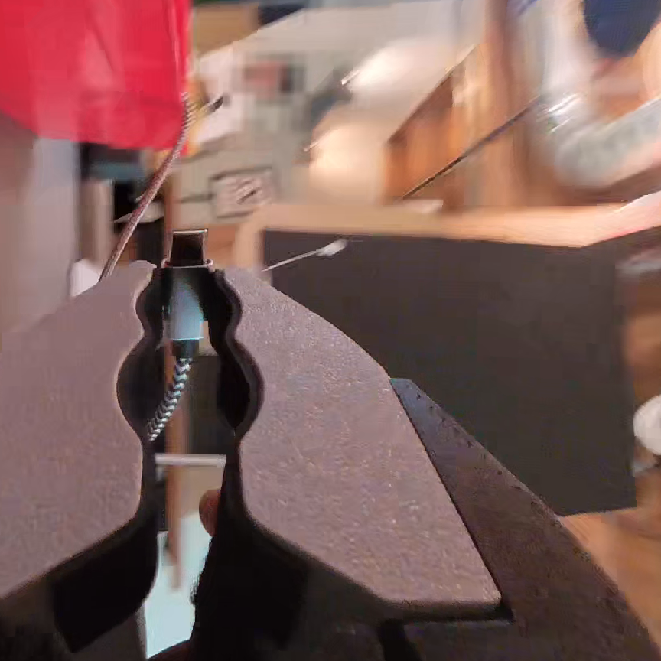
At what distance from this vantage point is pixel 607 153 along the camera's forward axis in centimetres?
310.1

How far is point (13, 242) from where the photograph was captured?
33.6 centimetres

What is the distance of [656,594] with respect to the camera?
4196 millimetres

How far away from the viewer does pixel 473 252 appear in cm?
68.5

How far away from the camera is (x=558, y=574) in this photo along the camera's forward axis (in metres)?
0.076

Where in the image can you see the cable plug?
(186, 304)

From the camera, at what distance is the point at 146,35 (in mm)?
180
